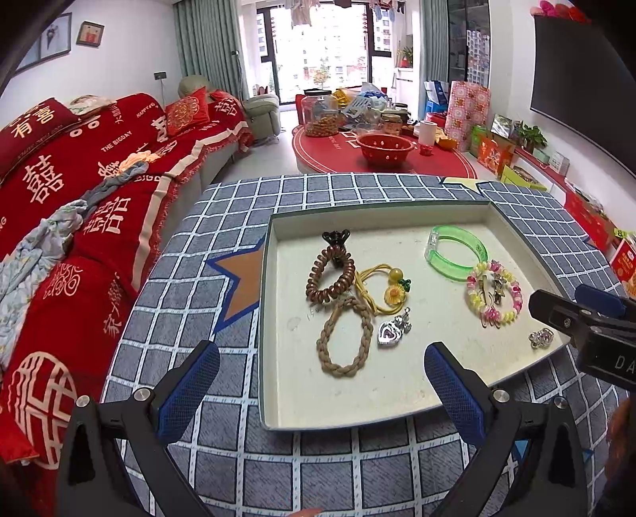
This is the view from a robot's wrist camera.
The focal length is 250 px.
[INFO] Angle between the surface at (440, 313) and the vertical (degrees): 90
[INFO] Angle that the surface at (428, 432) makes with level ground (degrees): 0
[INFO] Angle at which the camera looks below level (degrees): 44
